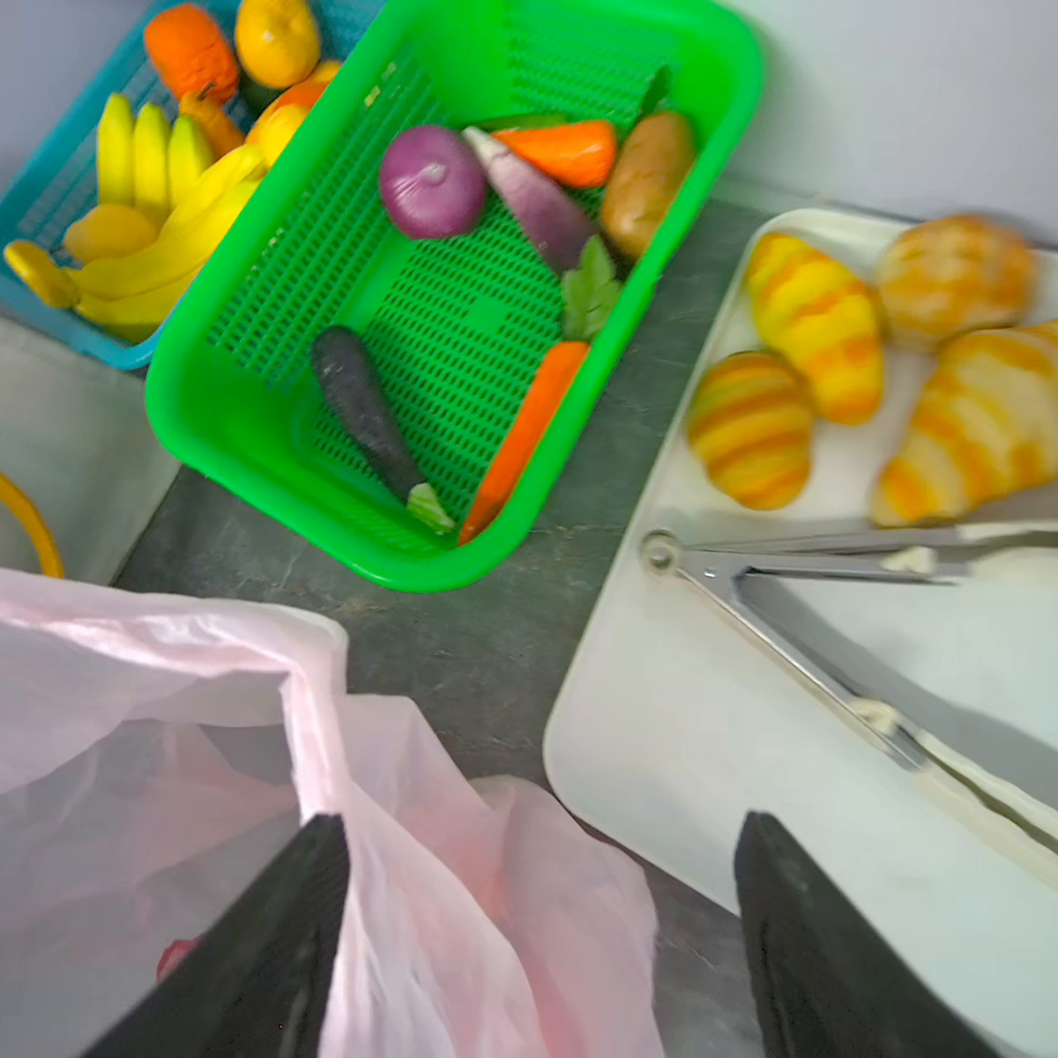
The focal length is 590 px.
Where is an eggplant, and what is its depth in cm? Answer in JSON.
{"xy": [339, 354], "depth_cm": 40.0}
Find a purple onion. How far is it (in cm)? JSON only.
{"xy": [434, 189], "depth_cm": 41.0}
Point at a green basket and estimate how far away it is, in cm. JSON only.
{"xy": [451, 306], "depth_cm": 44.3}
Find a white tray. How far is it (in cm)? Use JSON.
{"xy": [686, 733], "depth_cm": 32.0}
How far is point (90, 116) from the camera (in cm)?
49.7
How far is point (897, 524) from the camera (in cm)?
31.2
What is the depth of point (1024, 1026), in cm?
25.3
